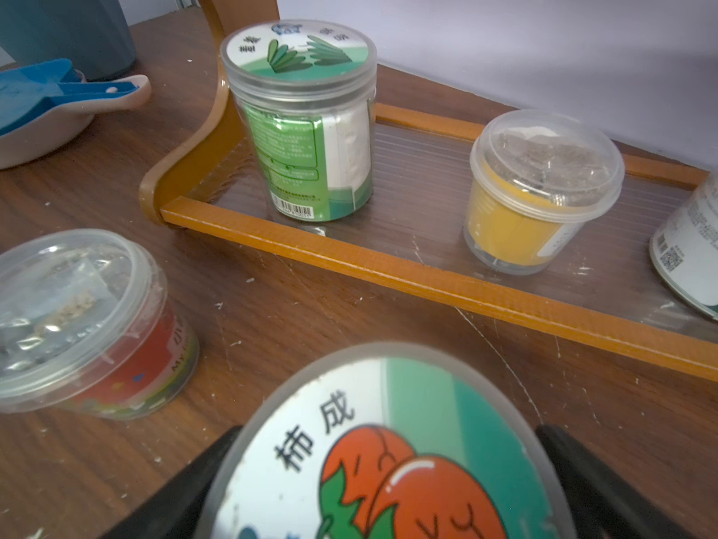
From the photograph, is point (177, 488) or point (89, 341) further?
point (89, 341)

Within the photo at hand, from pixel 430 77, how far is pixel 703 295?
35.6 centimetres

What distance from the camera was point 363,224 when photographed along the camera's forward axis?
24.9 centimetres

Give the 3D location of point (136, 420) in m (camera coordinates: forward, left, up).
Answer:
(0.167, 0.117, -0.074)

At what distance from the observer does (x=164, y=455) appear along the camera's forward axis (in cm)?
15.7

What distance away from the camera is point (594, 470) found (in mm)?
64

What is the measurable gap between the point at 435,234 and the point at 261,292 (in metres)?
0.14

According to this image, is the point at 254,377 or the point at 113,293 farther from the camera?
the point at 254,377

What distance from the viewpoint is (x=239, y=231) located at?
0.20 meters

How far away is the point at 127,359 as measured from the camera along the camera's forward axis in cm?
13.3

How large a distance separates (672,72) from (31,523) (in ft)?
1.76

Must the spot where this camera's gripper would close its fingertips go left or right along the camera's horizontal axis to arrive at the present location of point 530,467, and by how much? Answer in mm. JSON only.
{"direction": "right", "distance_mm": 36}

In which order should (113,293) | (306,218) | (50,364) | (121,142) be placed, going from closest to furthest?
(50,364) < (113,293) < (306,218) < (121,142)

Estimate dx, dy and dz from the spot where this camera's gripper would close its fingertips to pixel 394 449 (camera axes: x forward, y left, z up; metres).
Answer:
(-0.019, -0.002, 0.008)

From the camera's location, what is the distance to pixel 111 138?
324 millimetres

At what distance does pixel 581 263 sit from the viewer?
221mm

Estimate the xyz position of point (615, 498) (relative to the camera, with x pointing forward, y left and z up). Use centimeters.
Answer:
(5.7, -5.1, -4.3)

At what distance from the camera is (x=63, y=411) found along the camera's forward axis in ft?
0.56

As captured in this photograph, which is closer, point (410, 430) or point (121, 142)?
point (410, 430)

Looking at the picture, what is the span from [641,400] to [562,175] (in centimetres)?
13.2

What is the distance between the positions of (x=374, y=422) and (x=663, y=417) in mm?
192

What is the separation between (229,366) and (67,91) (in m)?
0.29

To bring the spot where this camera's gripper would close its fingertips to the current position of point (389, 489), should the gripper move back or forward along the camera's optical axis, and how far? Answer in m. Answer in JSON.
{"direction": "back", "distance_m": 0.023}

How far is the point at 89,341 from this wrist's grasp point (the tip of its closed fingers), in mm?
120

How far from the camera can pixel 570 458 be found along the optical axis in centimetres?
7.0

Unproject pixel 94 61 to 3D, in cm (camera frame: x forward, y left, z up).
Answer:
(35.9, 29.4, 21.6)

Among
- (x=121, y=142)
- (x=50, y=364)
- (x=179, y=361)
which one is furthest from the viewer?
(x=121, y=142)
